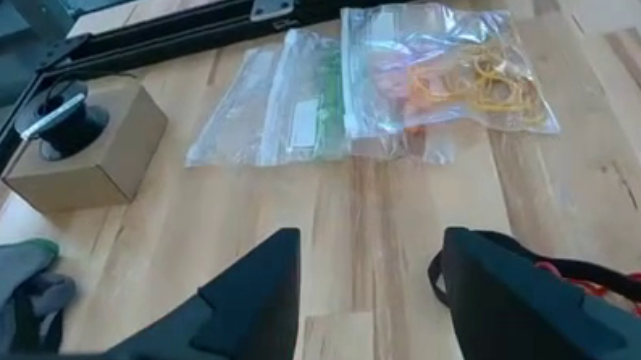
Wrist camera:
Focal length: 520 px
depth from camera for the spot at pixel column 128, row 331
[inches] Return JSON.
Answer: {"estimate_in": 14.7}
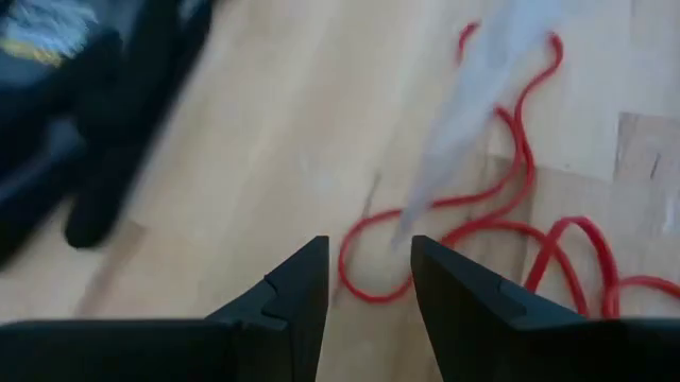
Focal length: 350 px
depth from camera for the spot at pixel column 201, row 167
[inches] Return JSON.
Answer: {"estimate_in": 5.8}
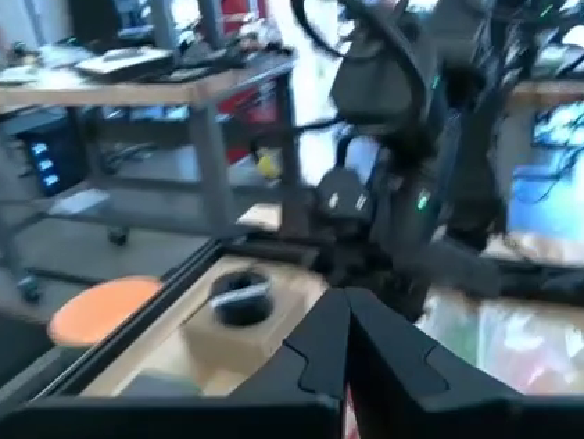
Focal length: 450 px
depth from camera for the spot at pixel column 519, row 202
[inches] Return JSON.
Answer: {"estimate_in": 102.7}
